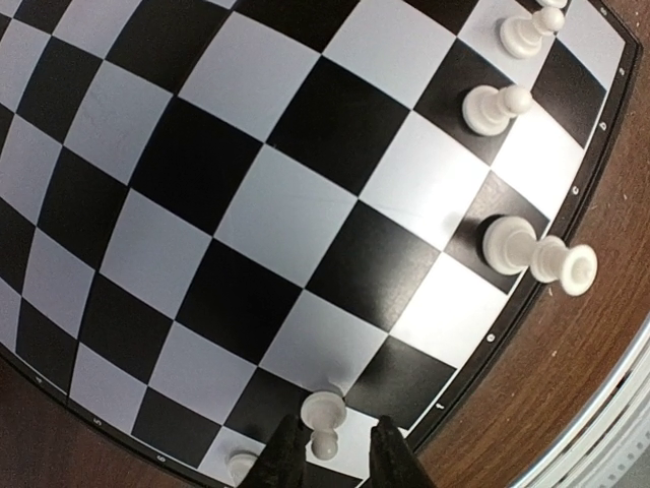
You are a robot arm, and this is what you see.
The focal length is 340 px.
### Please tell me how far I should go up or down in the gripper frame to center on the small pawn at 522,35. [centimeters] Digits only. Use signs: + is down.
-11.7

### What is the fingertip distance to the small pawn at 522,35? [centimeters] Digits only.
13.9

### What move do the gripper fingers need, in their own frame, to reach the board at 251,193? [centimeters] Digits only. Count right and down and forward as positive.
[-2.5, -6.3, 3.1]

